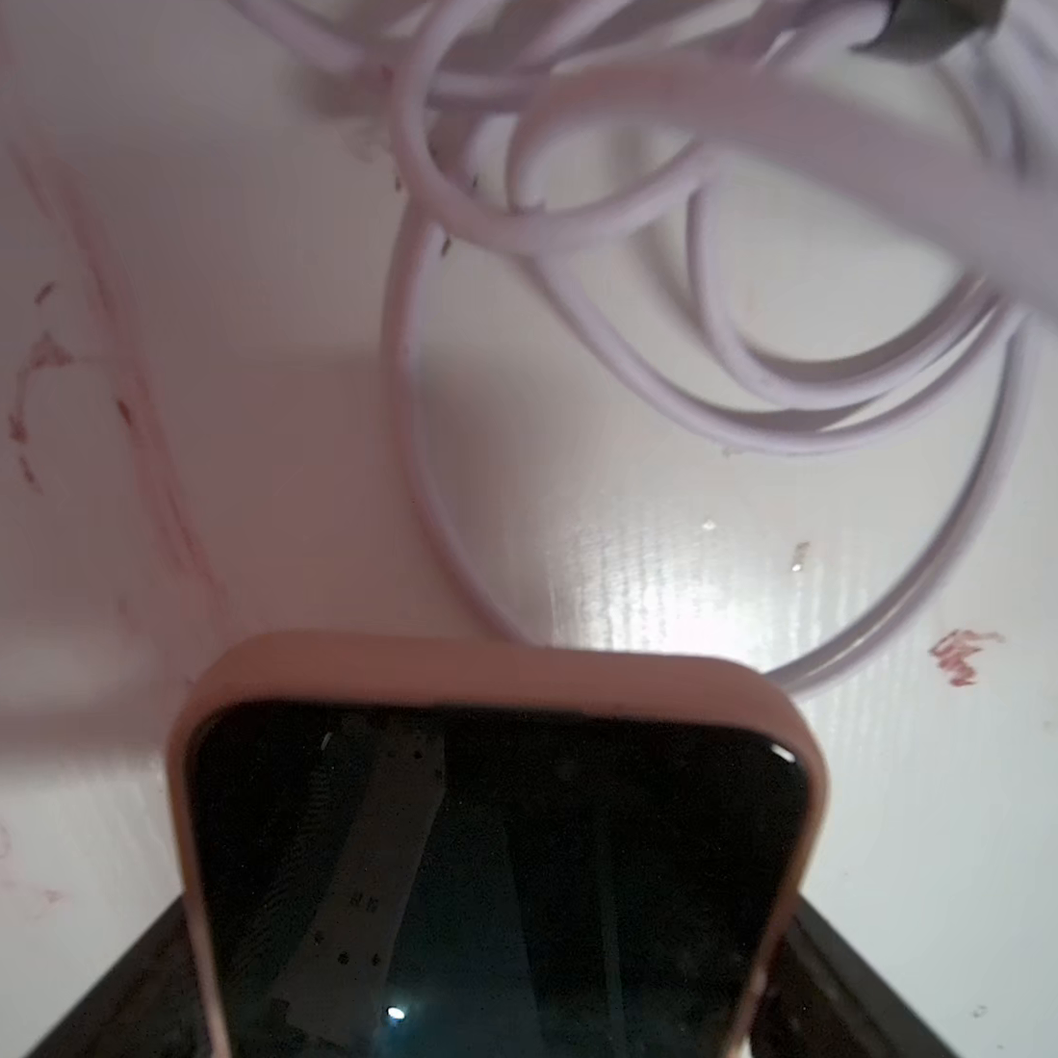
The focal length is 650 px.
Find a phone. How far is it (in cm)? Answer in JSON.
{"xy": [433, 976], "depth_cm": 9.4}
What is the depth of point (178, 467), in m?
0.100
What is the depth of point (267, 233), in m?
0.092
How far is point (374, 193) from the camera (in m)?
0.093
